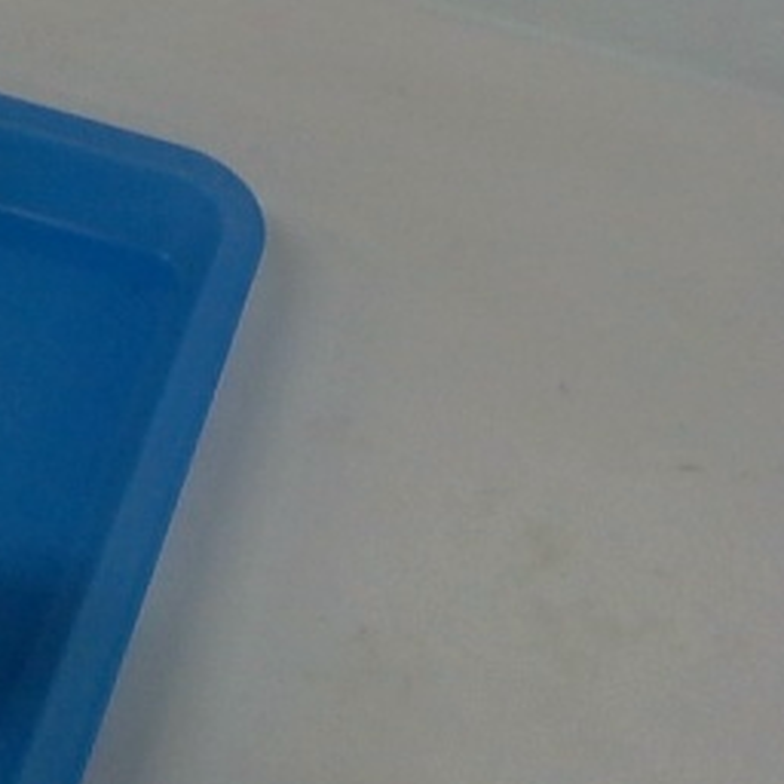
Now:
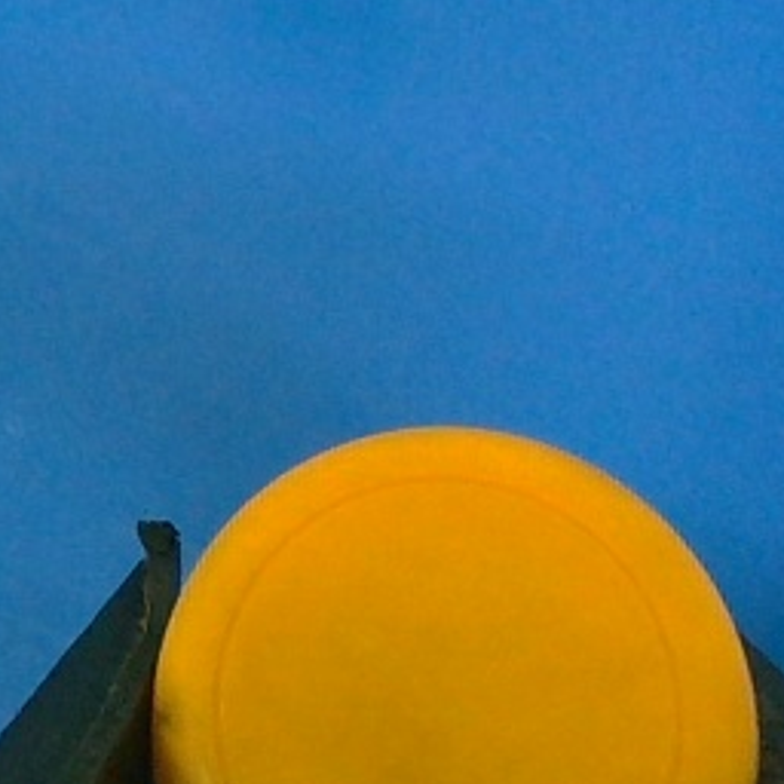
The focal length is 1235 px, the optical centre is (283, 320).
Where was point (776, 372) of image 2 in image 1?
[54, 470]
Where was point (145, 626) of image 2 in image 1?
on the gripper
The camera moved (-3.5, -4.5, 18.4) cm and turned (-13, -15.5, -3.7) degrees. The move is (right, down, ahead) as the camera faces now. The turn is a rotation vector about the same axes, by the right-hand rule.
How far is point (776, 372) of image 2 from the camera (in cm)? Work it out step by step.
In image 1: (54, 470)
Lens distortion: small
With the camera's turn undone = (54, 470) rotated by (13, 15.5, 3.7) degrees = (392, 183)
Parallax in x = 392 - 776 = -384 px
Pixels from centre = 392 - 283 = 109 px
Depth = (focal length * move right - pixels from centre * move ahead) / parallax = (1235 * (-3.5) - 109 * 18.4) / (-384) = (-4322.5 - 2005.6) / (-384) = -6328.1 / (-384) = 16.5 cm
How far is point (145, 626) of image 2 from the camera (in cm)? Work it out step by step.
In image 1: it moves with the camera, so can't triangulate
Estimated depth ≈ 8.6 cm
